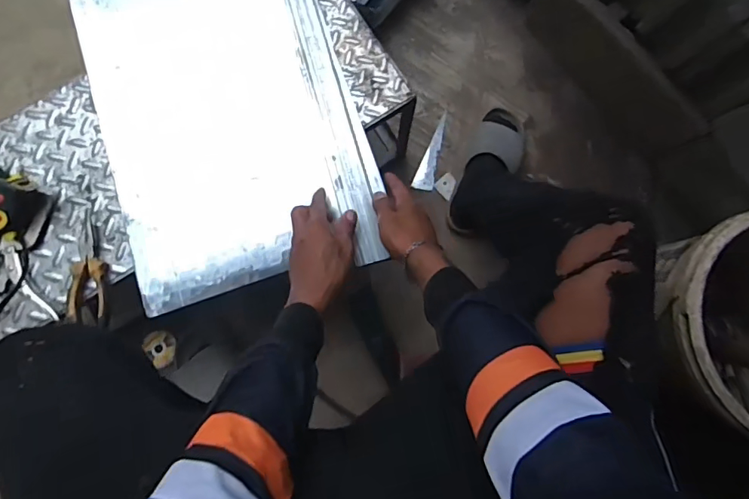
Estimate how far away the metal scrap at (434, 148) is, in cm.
99.6
